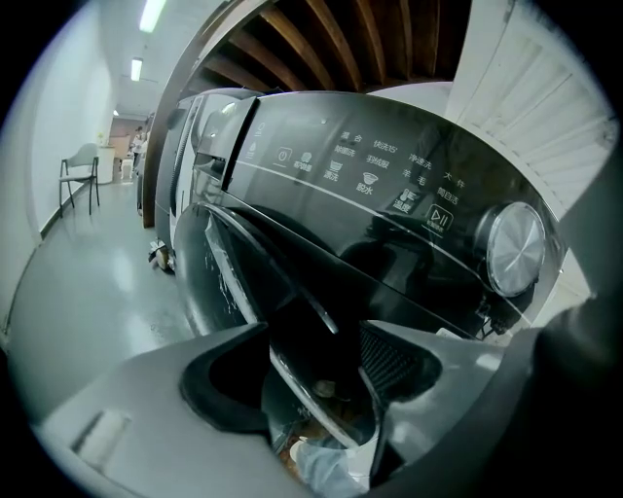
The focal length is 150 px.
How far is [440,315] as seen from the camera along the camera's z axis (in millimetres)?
84

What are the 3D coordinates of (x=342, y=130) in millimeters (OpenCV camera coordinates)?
(22, -91, 93)

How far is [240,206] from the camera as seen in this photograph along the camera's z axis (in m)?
0.156

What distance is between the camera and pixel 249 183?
0.471 feet

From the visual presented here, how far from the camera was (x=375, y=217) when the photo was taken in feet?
0.311

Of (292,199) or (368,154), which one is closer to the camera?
(368,154)

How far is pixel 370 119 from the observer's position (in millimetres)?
83

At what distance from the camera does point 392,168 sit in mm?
84

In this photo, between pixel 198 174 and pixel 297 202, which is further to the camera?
pixel 198 174

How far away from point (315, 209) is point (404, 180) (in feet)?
0.220

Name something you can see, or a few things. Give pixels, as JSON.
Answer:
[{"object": "silver round dial", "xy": [516, 250]}]

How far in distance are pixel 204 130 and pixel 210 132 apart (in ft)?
0.181

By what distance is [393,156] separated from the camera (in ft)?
0.268

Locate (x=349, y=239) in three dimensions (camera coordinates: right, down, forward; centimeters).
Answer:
(2.7, -0.8, 10.5)

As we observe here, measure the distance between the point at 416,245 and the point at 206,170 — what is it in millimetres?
299

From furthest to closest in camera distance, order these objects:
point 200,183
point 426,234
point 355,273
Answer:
1. point 200,183
2. point 355,273
3. point 426,234

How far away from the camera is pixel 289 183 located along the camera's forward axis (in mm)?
120
